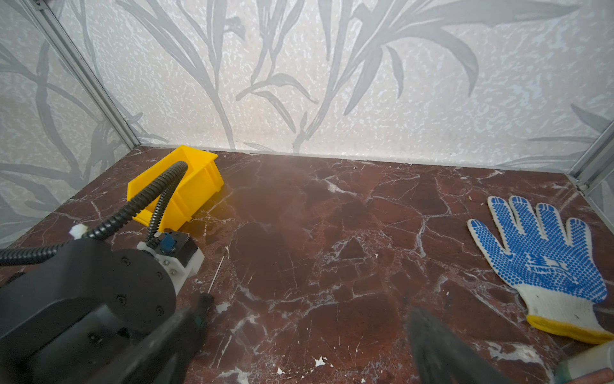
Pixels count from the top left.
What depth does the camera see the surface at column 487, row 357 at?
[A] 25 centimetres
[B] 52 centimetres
A
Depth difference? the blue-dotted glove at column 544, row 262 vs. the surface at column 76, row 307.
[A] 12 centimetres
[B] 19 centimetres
B
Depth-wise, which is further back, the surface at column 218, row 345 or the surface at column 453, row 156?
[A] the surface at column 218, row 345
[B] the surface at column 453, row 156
B
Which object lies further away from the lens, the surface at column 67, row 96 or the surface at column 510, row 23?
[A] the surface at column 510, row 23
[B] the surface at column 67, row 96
B
